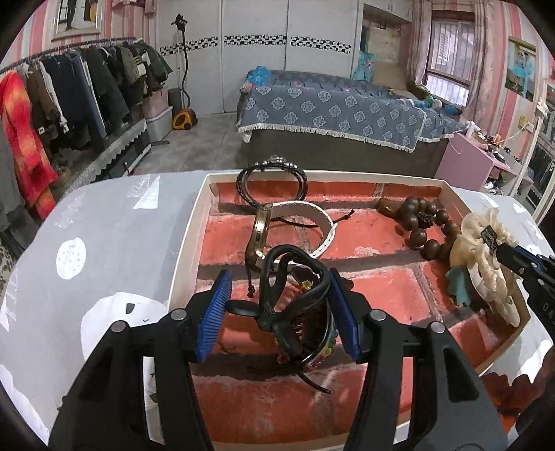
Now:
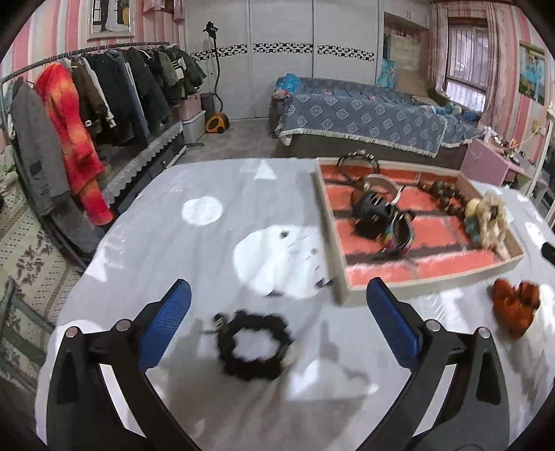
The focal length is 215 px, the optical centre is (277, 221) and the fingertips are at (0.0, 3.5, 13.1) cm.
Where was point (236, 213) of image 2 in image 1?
[97, 264]
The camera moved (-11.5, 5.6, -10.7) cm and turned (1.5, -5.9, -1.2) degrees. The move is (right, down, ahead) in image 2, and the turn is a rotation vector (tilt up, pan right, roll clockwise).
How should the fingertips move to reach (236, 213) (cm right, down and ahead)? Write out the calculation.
Match in image 1: (97, 264)
Lens distortion: too large to triangulate
Depth by eye ≈ 28.2 cm
Right of the camera = (x - centre x) · depth / focal length = (236 - 277) · 28.2 / 215 = -5.4 cm
Down from the camera = (y - centre y) · depth / focal length = (213 - 221) · 28.2 / 215 = -1.0 cm
Offset = (right, down, depth) - fingertips = (-5.4, -1.0, 28.2) - (0.0, 3.5, 13.1) = (-5.4, -4.5, 15.1) cm
Between the fingers? no
